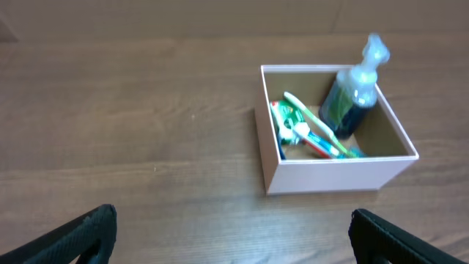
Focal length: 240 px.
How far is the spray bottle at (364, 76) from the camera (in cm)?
38.2
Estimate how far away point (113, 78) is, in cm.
51.9
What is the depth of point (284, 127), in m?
0.419
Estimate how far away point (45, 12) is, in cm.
53.4
